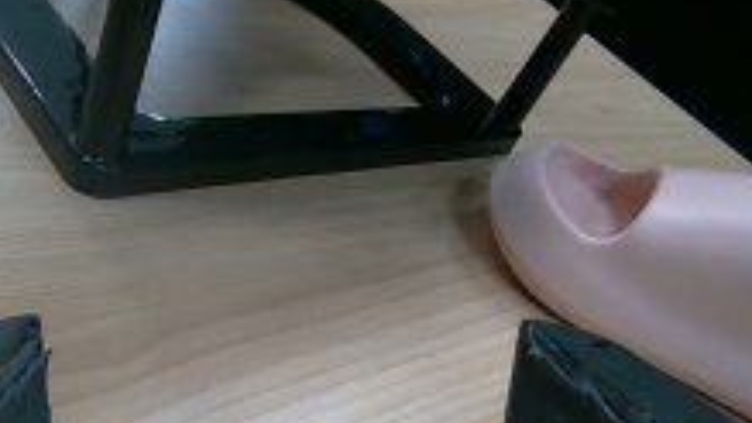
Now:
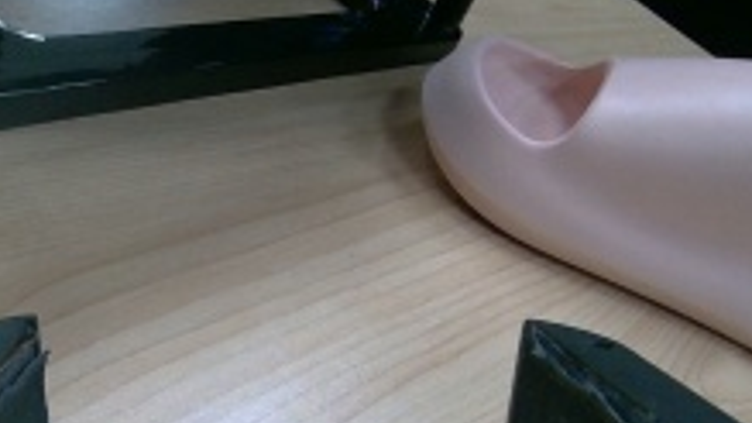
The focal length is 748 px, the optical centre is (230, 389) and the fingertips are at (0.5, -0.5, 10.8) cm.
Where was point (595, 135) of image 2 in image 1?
[646, 235]
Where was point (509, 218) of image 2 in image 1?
[564, 303]
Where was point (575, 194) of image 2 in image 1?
[625, 286]
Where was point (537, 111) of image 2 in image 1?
[591, 208]
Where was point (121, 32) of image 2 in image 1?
[233, 116]
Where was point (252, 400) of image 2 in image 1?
out of view
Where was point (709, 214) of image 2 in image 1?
[747, 313]
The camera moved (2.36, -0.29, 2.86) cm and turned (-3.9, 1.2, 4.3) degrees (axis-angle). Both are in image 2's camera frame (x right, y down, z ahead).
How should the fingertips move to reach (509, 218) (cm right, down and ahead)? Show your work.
Same point in image 1: (564, 303)
Lens distortion: small
Corrected for the turn = (564, 303) rotated by (3.9, -1.2, -4.3) degrees = (540, 228)
Disparity in x = 540 - 509 = 31 px
Pixels from centre = 540 - 230 = 310 px
Depth = (focal length * move right - pixels from centre * move ahead) / disparity = (748 * 2.36 - 310 * 2.86) / 31 = (1765.28 - 886.6) / 31 = 878.68 / 31 = 28.3 cm
Right of the camera = (x - centre x) * depth / focal length = (509 - 230) * 28.3 / 748 = 10.6 cm
Down from the camera = (y - centre y) * depth / focal length = (218 - 389) * 28.3 / 748 = -6.5 cm
Offset = (right, down, depth) - fingertips = (10.6, -6.5, 28.3) - (0.5, -0.5, 10.8) = (10.1, -6.0, 17.5) cm
Between the fingers? no
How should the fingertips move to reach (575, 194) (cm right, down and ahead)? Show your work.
Same point in image 1: (625, 286)
Lens distortion: small, but there's too little parallax to triangulate reliably
Depth: about 26.6 cm
Right of the camera = (x - centre x) * depth / focal length = (575 - 230) * 26.6 / 748 = 12.3 cm
Down from the camera = (y - centre y) * depth / focal length = (194 - 389) * 26.6 / 748 = -6.9 cm
Offset = (right, down, depth) - fingertips = (12.3, -6.9, 26.6) - (0.5, -0.5, 10.8) = (11.8, -6.4, 15.8) cm
Between the fingers? no
